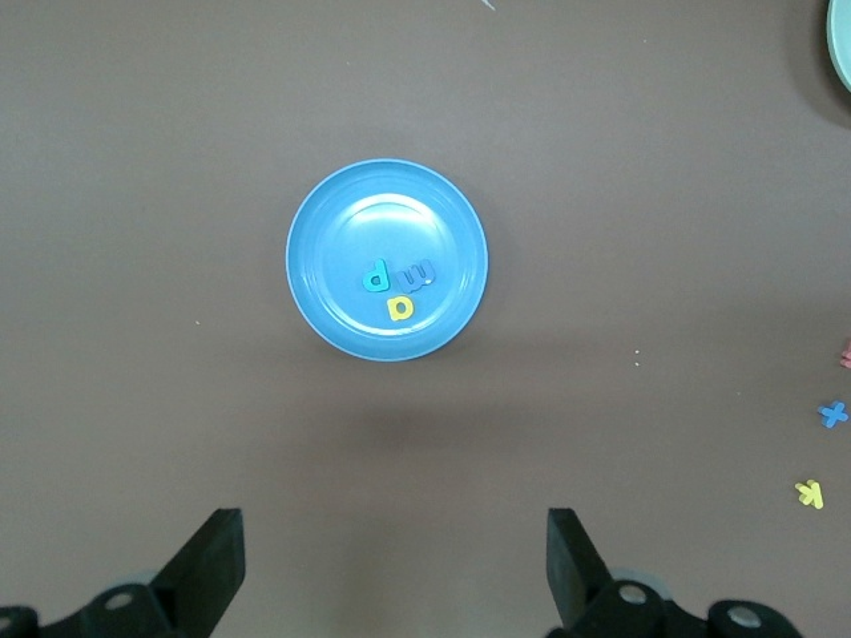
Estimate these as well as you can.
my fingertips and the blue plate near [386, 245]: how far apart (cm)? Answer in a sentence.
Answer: The blue plate near [386, 245] is 38.3 cm away.
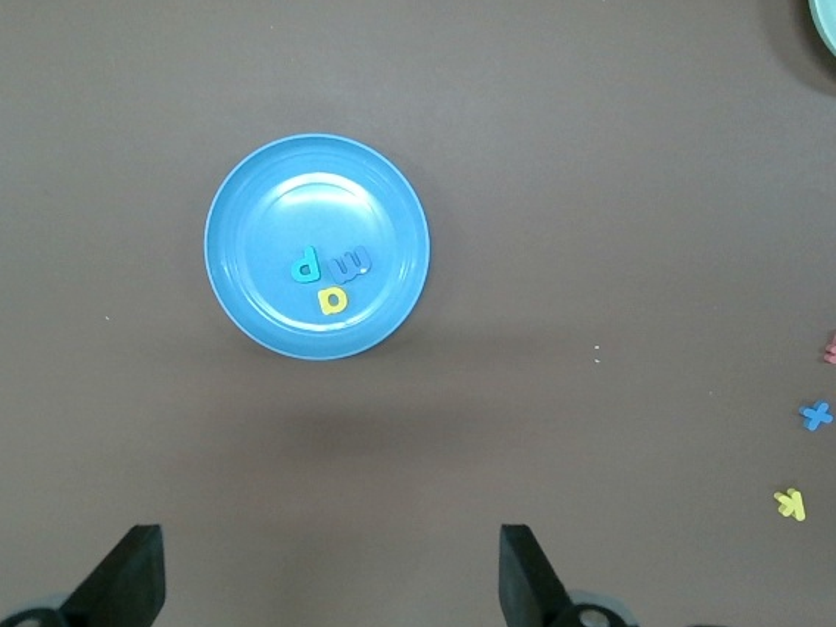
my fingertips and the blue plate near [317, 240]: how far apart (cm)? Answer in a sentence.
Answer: The blue plate near [317, 240] is 37.8 cm away.
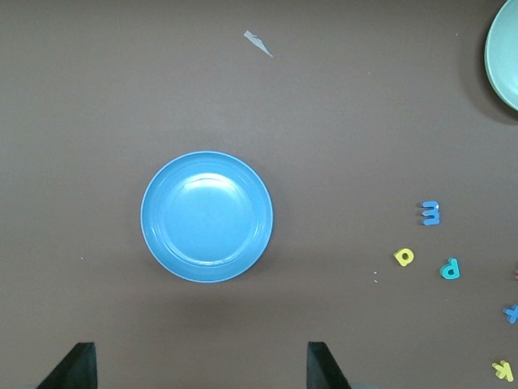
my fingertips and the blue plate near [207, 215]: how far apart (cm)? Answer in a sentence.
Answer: The blue plate near [207, 215] is 39.2 cm away.
